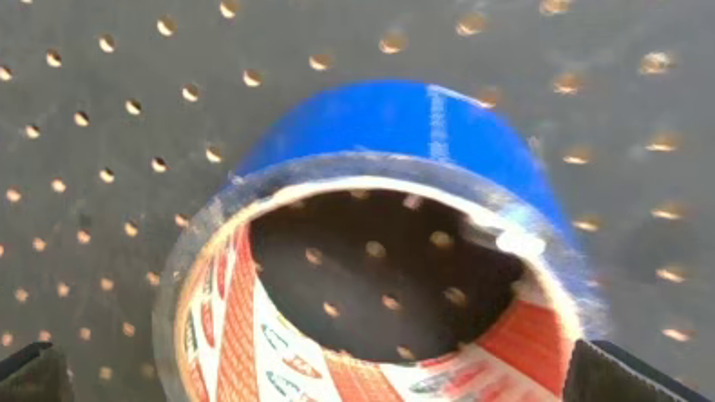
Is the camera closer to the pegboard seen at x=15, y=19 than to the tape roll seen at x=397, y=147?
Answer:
no
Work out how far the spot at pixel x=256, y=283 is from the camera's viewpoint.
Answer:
18 centimetres from the camera.
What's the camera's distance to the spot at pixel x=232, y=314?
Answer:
Roughly 15 centimetres from the viewpoint.
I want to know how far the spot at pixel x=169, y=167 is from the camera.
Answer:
It's roughly 17 centimetres from the lens.
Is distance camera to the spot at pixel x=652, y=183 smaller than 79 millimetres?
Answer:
no
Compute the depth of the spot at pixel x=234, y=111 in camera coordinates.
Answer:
Roughly 15 centimetres from the viewpoint.
